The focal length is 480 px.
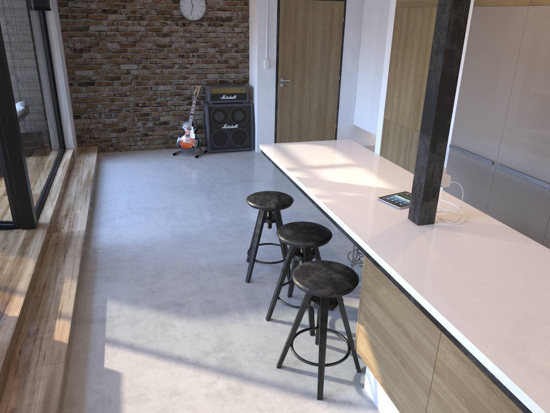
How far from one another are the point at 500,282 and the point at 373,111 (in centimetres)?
514

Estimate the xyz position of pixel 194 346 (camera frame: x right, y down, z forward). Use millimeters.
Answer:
(-498, 816, 2932)

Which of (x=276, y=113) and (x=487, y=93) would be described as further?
(x=276, y=113)

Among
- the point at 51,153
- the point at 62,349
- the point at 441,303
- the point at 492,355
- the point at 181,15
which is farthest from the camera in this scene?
the point at 181,15

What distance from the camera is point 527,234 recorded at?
11.7ft

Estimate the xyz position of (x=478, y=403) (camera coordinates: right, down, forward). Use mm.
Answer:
(675, 629, 1581)

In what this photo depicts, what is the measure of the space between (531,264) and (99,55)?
6042 millimetres

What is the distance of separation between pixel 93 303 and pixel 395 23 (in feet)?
13.2

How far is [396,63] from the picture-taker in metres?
5.08

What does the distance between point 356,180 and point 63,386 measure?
6.85 ft

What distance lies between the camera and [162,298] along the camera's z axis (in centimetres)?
342

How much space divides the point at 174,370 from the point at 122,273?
124 cm

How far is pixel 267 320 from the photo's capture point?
10.5 ft

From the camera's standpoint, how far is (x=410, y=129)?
16.2 feet

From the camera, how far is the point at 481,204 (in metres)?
4.02

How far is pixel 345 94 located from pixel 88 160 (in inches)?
149

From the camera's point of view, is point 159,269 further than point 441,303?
Yes

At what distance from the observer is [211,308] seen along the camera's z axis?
130 inches

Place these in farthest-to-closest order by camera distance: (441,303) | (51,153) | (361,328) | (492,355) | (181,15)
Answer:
(181,15) → (51,153) → (361,328) → (441,303) → (492,355)

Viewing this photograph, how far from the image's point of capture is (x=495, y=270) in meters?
2.03

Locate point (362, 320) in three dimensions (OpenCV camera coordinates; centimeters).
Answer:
(44, 53, 238)

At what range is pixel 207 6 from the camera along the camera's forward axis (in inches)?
259

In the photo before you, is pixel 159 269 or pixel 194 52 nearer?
pixel 159 269
